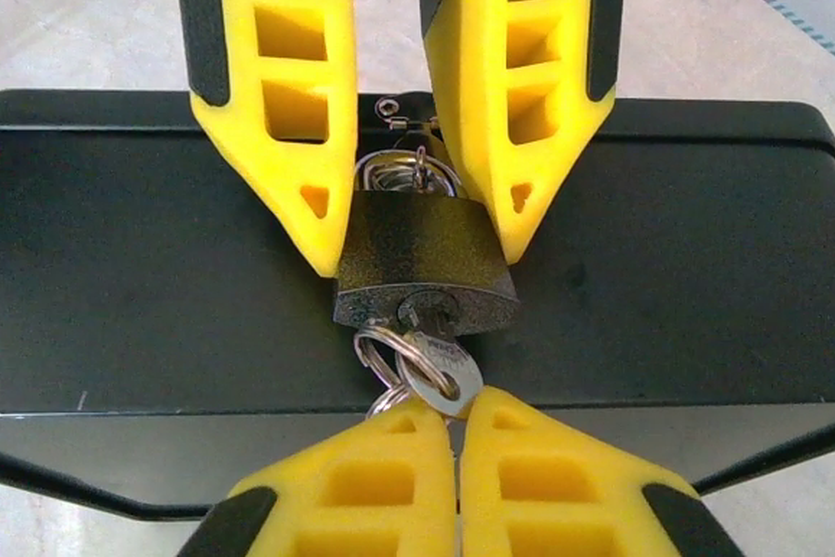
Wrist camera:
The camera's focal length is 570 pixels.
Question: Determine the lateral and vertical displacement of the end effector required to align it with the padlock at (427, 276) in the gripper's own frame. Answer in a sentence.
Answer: The sideways and vertical offset from the gripper's axis to the padlock at (427, 276) is 0.5 centimetres to the left and 2.1 centimetres up.

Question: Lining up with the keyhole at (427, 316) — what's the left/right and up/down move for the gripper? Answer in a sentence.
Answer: The lateral and vertical move bringing the gripper in line with the keyhole at (427, 316) is 0.5 centimetres to the left and 1.3 centimetres up.

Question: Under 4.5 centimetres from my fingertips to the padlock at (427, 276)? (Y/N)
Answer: Y.

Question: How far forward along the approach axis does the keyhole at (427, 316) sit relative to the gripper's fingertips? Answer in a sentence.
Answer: Moving straight along its axis, the tool tip reaches the level of the keyhole at (427, 316) after 1.2 centimetres.

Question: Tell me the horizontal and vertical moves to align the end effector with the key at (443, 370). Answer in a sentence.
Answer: Relative to where the gripper currently aims, the key at (443, 370) lies 0.2 centimetres to the left and 0.8 centimetres up.

